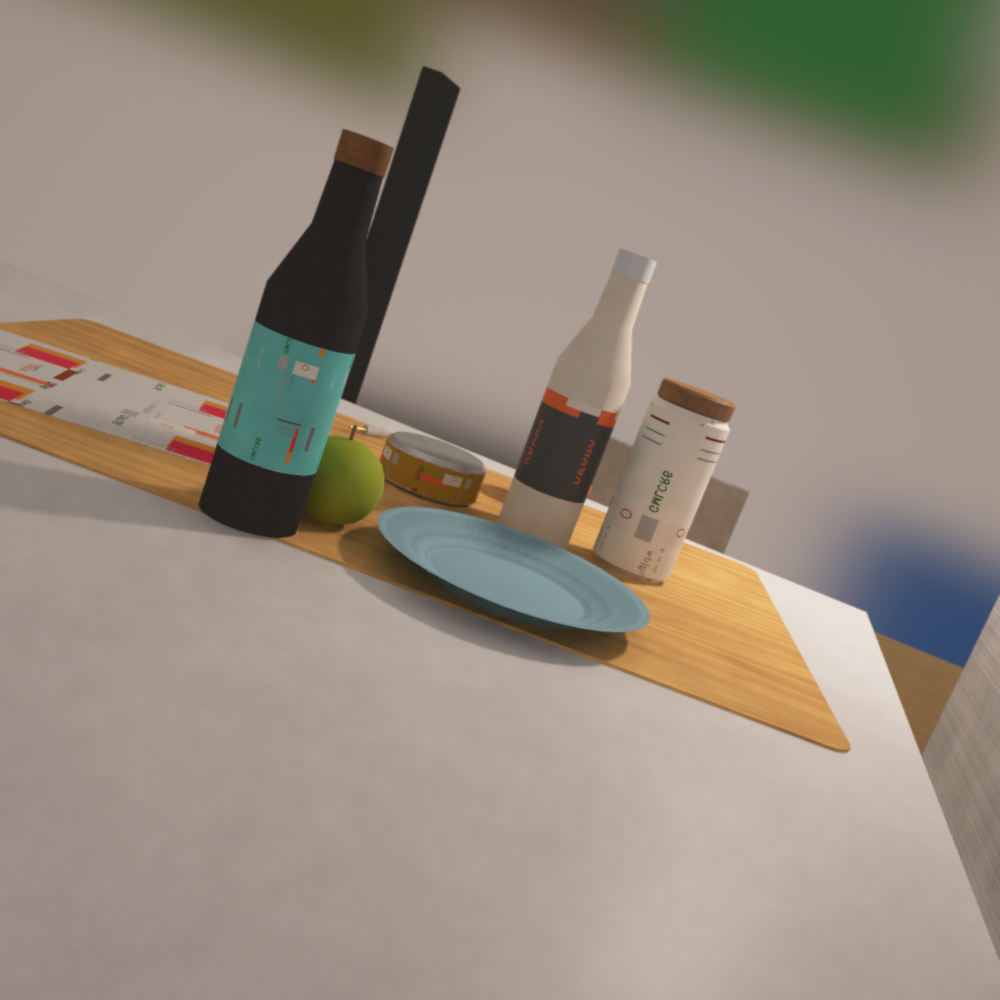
Looking through the camera, the surface at (675, 456) is about 813mm away.
Looking through the camera, the bottle at (298, 355) is about 600mm away.
Looking through the camera, the plate at (512, 572) is about 724mm away.
